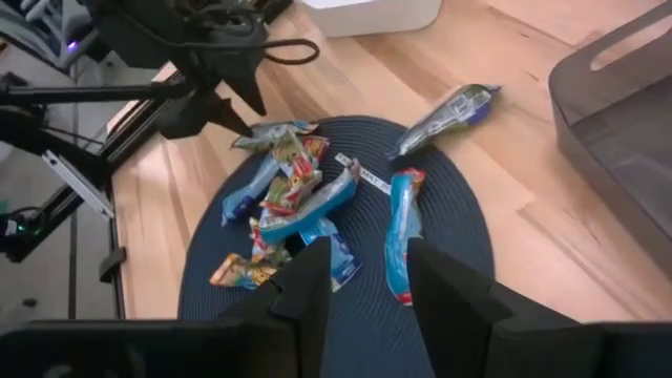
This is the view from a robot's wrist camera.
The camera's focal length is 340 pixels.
Checking: how far is the surface at x=504, y=238 from my camera right now (millimetres)?

About 284 mm.

Order the surface at x=193, y=150 and the surface at x=470, y=138 by distance to the camera: which is closest?

Pretty sure it's the surface at x=470, y=138.

Of the surface at x=3, y=118 and the surface at x=374, y=305, which one is farther from the camera?

I'd go with the surface at x=3, y=118.

is the surface at x=229, y=64 behind the surface at x=104, y=154 depth-wise

no

how far between the surface at x=470, y=138 and the surface at x=504, y=238
I need it in millimetres.

Estimated: 107 mm.

